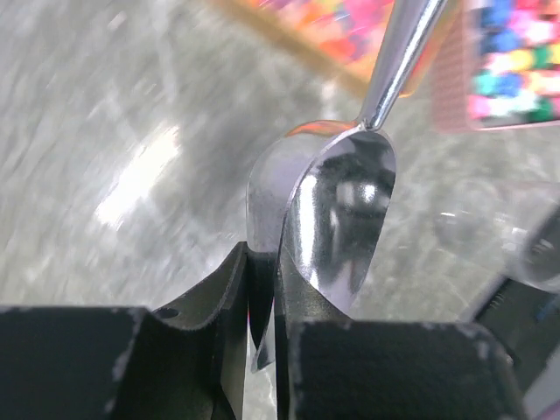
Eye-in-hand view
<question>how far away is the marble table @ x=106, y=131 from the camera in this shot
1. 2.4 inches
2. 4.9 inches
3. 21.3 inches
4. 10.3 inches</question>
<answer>4.</answer>
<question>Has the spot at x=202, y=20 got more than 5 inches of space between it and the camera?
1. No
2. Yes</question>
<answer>2.</answer>
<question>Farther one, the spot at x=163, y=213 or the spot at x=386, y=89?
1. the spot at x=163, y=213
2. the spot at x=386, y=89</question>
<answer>1.</answer>
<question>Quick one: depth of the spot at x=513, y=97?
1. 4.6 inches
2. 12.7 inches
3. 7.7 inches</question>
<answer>2.</answer>
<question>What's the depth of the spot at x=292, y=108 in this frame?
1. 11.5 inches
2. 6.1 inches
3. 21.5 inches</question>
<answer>1.</answer>
